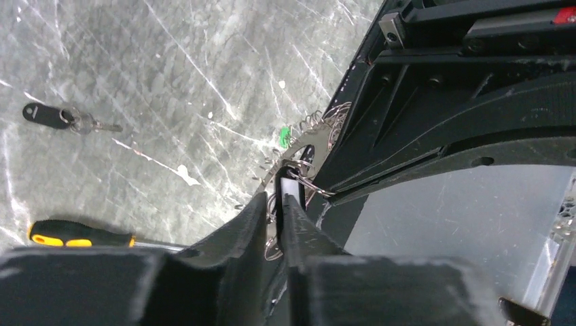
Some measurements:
If the screwdriver @ (51, 232) had been mistakenly moved to exactly where the green tag @ (284, 132) is, which way would it need to go back in the image, left or right?

left

To slide the green tag @ (284, 132) horizontally in the image until it touches the screwdriver @ (51, 232), which way does the green tag @ (284, 132) move, left or right?

left

